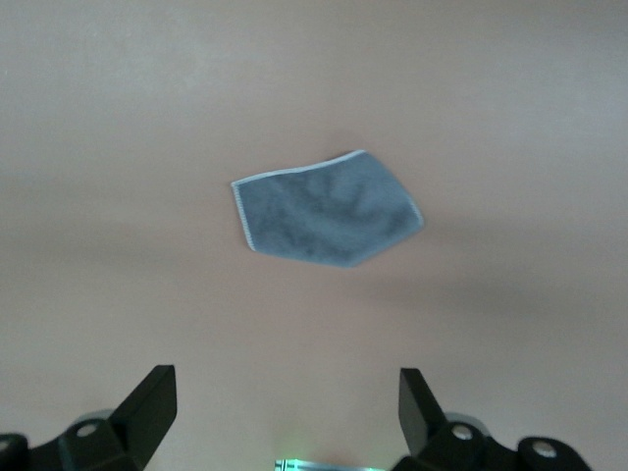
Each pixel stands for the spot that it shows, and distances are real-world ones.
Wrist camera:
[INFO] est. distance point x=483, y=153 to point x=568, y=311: 27.7 centimeters.
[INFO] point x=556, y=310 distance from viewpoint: 56.2 centimeters.
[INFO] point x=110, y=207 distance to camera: 53.7 centimeters.
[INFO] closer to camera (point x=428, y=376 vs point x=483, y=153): Point x=483, y=153.
